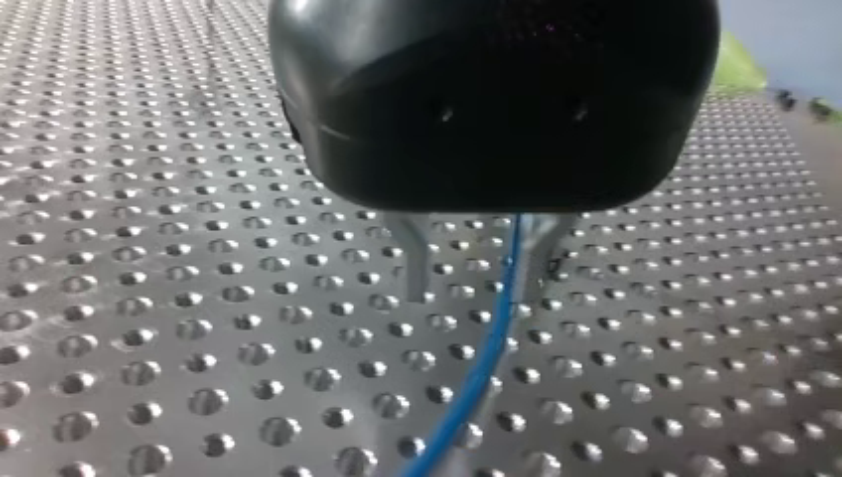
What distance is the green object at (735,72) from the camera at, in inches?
Around 24.3 in.
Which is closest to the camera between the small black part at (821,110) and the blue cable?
The blue cable.
